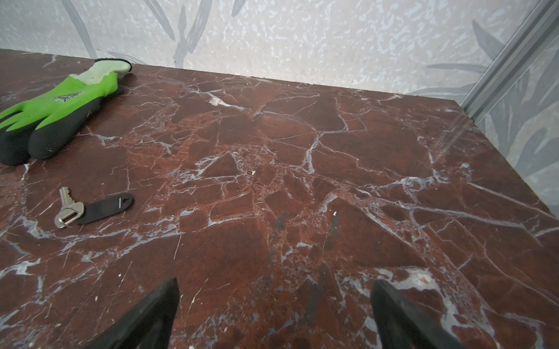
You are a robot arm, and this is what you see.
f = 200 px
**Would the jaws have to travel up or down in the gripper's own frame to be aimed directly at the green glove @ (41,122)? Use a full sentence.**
For pointing at the green glove @ (41,122), the required vertical shift in the gripper frame is up.

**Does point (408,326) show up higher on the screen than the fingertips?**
No.

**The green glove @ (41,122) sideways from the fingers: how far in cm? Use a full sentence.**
Taken left-right from the claw, the green glove @ (41,122) is located 28 cm left.

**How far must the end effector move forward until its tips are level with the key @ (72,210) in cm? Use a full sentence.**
The forward offset of the key @ (72,210) from the gripper's fingertips along the tool axis is 10 cm.

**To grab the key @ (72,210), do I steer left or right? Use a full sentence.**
The key @ (72,210) lies to the gripper's left.

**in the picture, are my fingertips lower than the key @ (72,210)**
Yes.

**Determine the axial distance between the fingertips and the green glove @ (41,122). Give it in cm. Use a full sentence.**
Along the tool axis, the green glove @ (41,122) sits beyond the tool tip by 18 cm.

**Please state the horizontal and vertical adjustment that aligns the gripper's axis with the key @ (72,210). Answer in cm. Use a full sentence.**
To center the key @ (72,210) on the tool axis, the gripper moves 19 cm left and 3 cm down.

